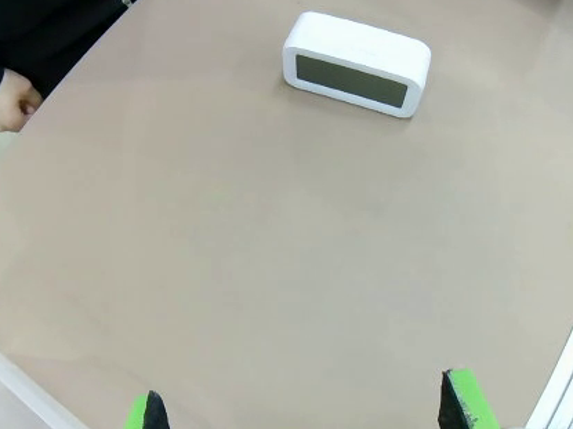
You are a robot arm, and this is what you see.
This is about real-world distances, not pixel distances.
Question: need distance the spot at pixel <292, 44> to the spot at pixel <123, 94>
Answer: 19.5 centimetres.

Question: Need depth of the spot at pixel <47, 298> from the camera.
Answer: 44.0 centimetres.

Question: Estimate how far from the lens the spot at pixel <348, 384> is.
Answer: 40.8 centimetres.

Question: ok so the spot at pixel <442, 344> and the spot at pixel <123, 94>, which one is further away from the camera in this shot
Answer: The spot at pixel <123, 94>.

